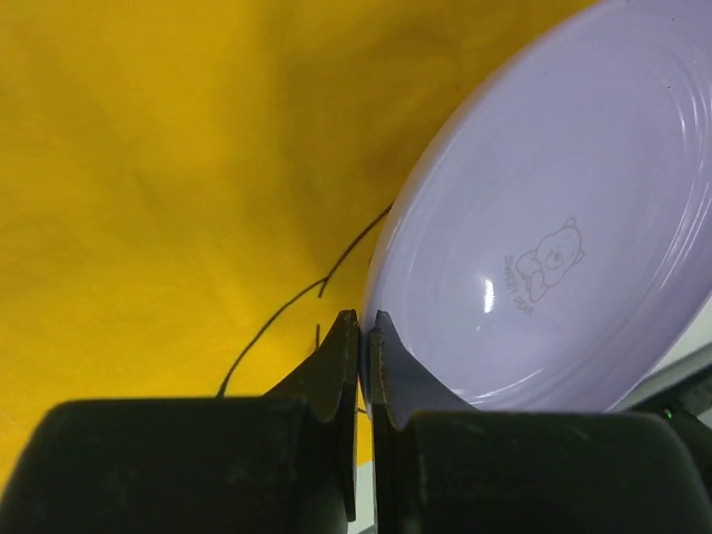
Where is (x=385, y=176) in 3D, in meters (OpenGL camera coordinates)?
(0.010, 0.038, -0.180)

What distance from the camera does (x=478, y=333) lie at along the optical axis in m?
0.18

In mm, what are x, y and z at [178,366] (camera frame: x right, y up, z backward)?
(-78, -42, -185)

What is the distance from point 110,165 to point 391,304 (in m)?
0.10

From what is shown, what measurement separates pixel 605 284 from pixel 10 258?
0.24 metres

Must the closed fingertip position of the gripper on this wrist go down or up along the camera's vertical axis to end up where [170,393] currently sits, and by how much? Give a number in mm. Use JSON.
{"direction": "down", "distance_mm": 36}

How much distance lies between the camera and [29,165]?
12.9 cm

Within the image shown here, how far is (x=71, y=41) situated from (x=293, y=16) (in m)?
0.06

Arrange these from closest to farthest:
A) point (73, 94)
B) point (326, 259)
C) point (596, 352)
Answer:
point (73, 94), point (326, 259), point (596, 352)

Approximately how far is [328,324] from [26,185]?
4.97 inches

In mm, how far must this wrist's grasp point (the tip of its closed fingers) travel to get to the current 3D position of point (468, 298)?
48

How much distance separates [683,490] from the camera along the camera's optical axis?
30 millimetres

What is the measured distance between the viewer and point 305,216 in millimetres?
174

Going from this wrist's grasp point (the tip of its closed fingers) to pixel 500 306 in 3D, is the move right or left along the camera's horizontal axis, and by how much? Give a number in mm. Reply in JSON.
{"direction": "right", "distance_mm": 57}

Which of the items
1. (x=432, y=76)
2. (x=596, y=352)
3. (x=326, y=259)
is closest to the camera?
(x=432, y=76)

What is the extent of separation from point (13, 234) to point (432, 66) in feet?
0.51

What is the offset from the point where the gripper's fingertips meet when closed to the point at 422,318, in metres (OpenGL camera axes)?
(0.021, 0.000, -0.012)

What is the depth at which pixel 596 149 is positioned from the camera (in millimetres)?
159

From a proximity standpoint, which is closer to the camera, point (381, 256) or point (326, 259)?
point (381, 256)

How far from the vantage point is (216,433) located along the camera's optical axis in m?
0.03

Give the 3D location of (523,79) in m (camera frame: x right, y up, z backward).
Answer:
(0.048, 0.056, -0.128)

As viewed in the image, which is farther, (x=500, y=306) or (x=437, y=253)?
(x=500, y=306)

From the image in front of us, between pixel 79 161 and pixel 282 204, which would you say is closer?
pixel 79 161

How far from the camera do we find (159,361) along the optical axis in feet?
0.59

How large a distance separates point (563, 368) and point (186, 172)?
0.636 ft

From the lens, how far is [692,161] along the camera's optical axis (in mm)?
182

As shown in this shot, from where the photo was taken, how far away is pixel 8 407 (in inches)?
6.43
